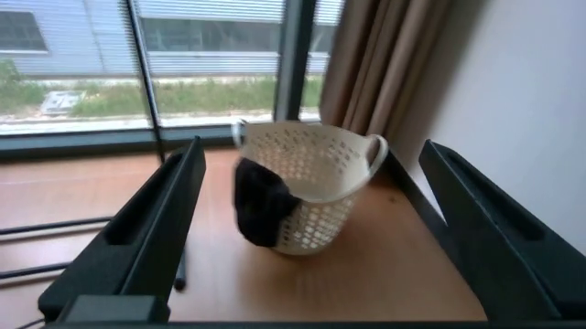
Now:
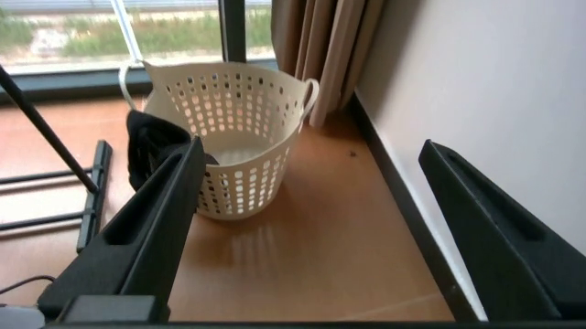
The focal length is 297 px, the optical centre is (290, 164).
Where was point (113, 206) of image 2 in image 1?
hidden
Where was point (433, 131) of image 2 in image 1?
hidden
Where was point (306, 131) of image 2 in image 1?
hidden
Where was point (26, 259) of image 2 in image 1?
out of view
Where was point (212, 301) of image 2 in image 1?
out of view
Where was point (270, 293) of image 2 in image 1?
out of view
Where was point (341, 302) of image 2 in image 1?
out of view
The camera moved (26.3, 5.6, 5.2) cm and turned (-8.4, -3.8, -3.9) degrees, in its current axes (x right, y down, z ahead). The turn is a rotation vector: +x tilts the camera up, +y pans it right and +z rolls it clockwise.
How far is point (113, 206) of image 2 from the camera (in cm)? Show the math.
In image 1: hidden, so can't triangulate
Estimated depth: about 90.8 cm
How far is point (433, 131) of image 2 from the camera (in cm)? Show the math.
In image 1: hidden, so can't triangulate
Estimated depth: about 84.3 cm
